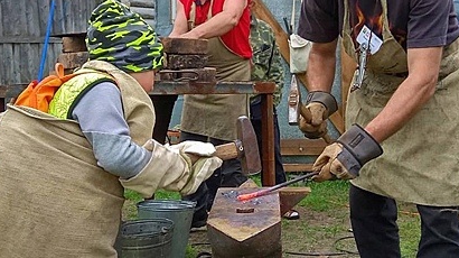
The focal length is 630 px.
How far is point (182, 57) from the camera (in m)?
3.98
